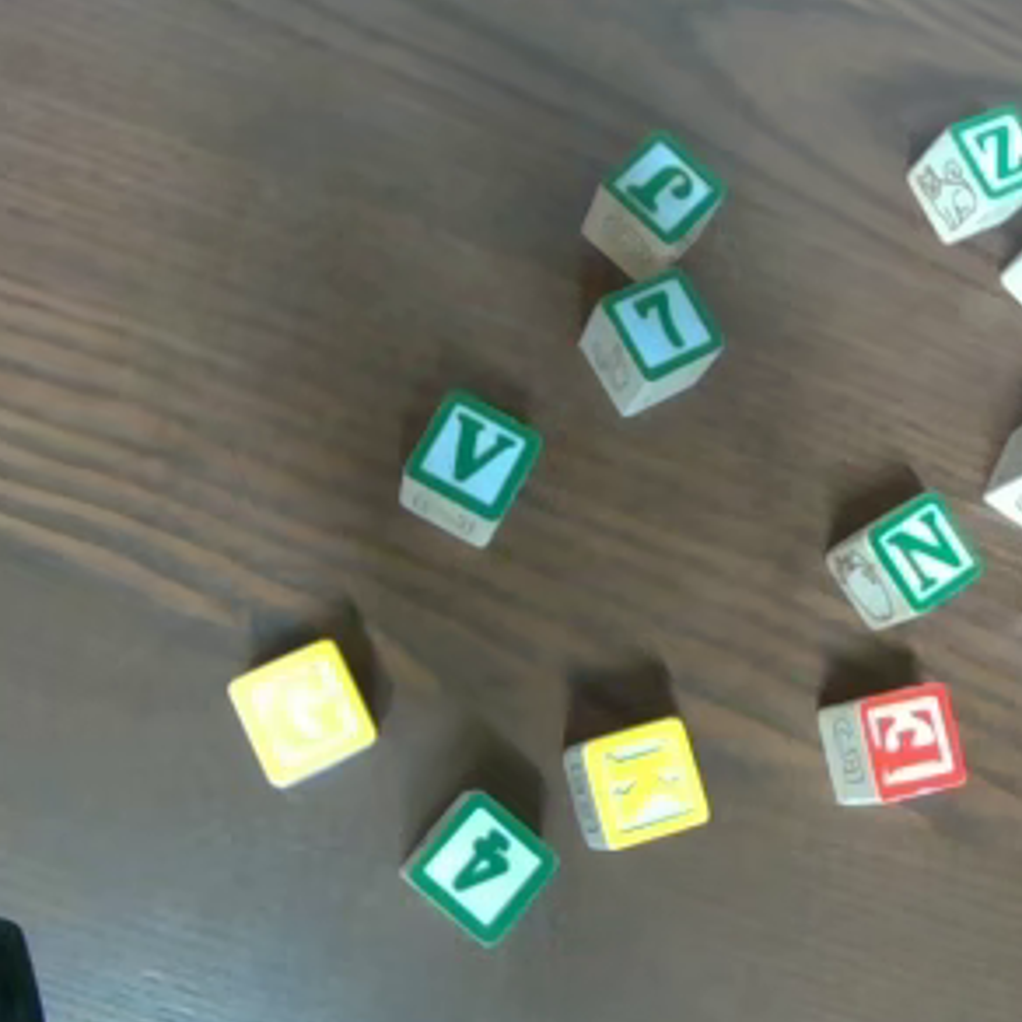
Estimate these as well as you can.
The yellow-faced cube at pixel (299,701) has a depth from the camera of 300 mm.
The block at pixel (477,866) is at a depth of 301 mm.
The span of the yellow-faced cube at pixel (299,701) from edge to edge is 30 mm.
